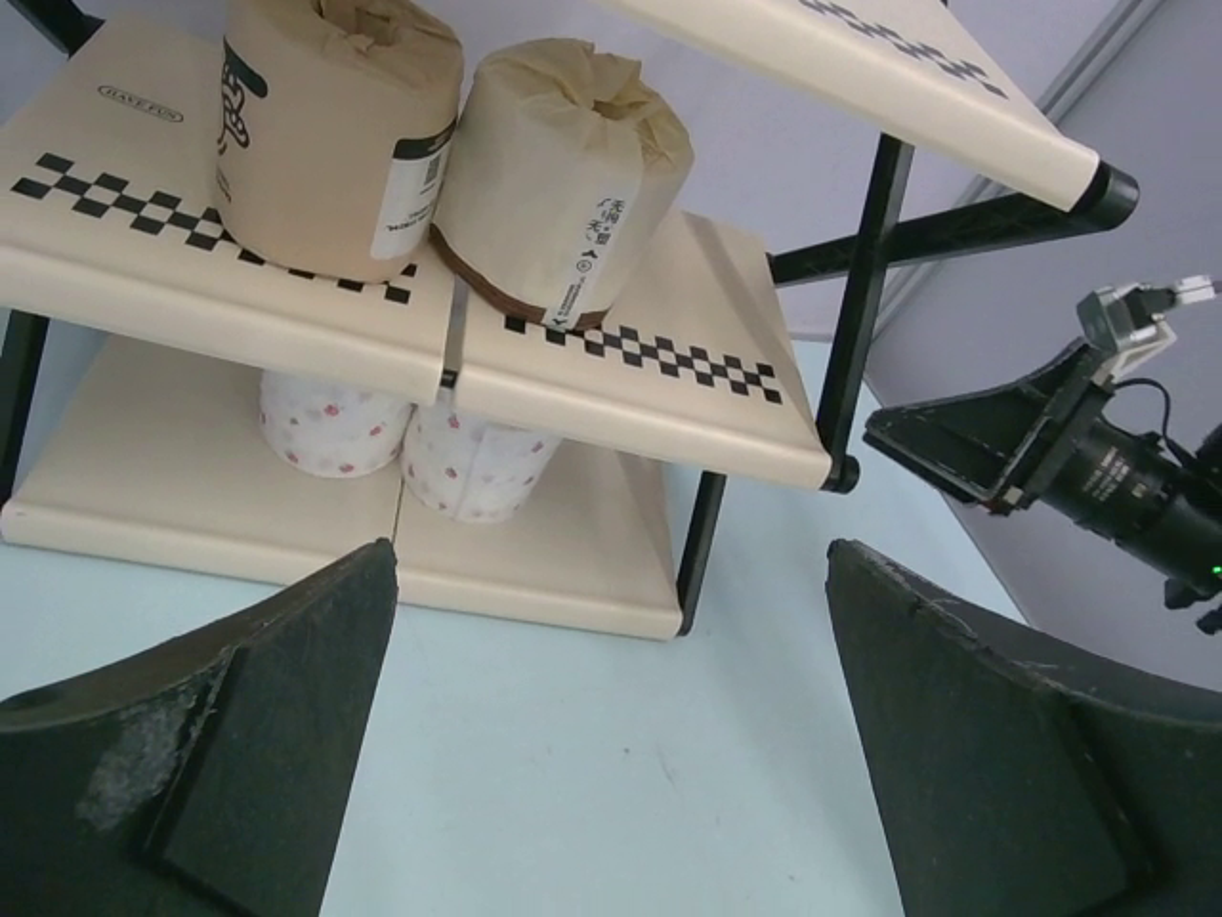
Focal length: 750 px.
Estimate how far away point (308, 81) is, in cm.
32.1
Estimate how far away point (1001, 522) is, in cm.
91.0
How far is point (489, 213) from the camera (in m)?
0.39
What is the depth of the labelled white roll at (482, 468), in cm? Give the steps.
True size ≈ 9.9 cm
Edges: (408, 438), (531, 489)
Size in the image = √((531 − 408)² + (489 − 438)²) = 133 px
Distance from the camera = focal length × true size / size in the image = 750 × 9.9 / 133 = 55.8 cm
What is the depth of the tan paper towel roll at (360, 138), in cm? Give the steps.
True size ≈ 10.5 cm
Edges: (220, 130), (447, 144)
Size in the image = √((447 − 220)² + (144 − 130)²) = 227 px
Distance from the camera = focal length × true size / size in the image = 750 × 10.5 / 227 = 34.7 cm
